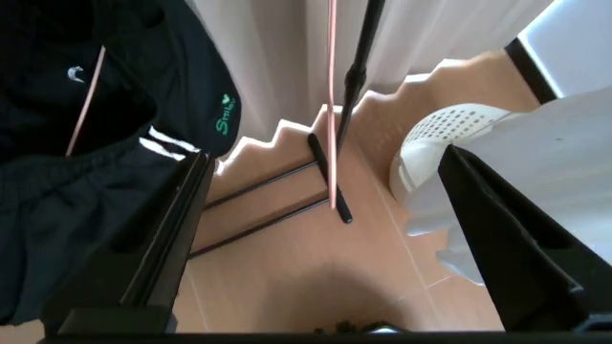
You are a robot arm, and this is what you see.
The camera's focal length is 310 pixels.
Prompt: How far from the camera would you say the spot at <440, 32> is, in m?
Response: 1.06 metres

Prompt: Say the depth of the spot at <351, 236>. Report lengths in m.
Response: 1.27 metres

Prompt: Report the depth value at the spot at <384, 267>. Report lengths in m.
Response: 1.24 metres

Prompt: What's farther from the viewpoint: the spot at <27, 211> or the spot at <445, 87>?
Response: the spot at <445, 87>

Prompt: Could you check if the spot at <119, 81> is closer to the camera than 0.2 metres? Answer yes or no.
Response: no

Prompt: Is the spot at <244, 317> more than 0.6 metres from where the picture was taken? Answer yes or no.
Response: yes

Prompt: For the log: distance between the spot at <384, 267> and the spot at <445, 87>, in m?
Response: 0.86 metres

